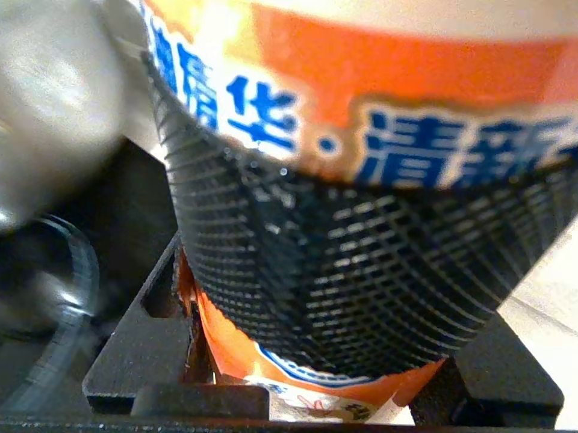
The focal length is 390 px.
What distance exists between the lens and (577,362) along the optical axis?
0.522ft

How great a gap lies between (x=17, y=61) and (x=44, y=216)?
0.385ft

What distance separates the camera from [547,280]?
0.596 feet

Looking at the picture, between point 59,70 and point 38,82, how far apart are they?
0.02 metres

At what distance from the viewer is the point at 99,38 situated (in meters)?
0.29

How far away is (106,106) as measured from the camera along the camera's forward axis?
0.30 meters

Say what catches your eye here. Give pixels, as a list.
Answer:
- orange-labelled bottle (420, 102)

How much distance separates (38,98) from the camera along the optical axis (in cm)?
24.9

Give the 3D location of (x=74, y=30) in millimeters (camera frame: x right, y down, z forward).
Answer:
(-148, -128, 261)

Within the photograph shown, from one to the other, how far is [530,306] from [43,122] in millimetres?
304

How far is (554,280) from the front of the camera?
18.1 cm

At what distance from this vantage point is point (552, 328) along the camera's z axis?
169 millimetres

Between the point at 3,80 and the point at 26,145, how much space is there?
0.04m

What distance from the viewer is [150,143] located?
0.34 m

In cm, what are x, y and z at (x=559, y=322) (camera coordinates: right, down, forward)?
(11.4, 4.5, 17.0)
